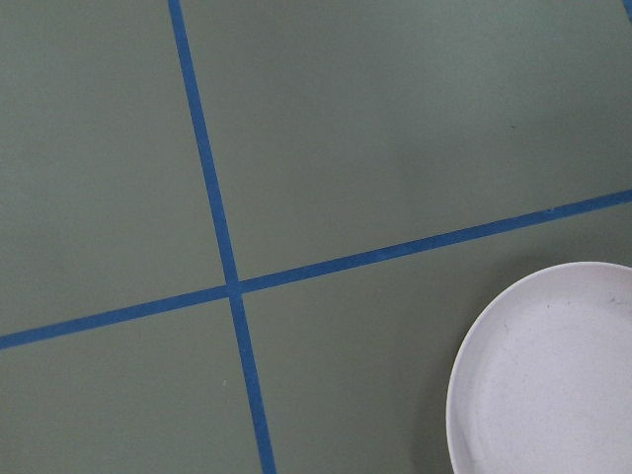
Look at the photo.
The camera's distance to the spot at pixel (x=566, y=308) comes out to 363 millimeters.
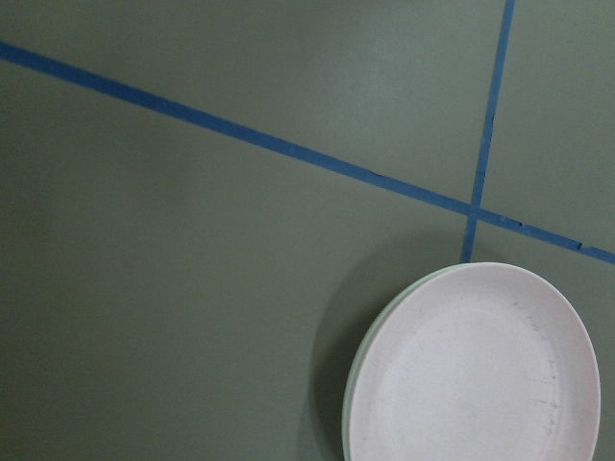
The camera's distance to the spot at pixel (x=297, y=138) comes out to 324 millimeters.
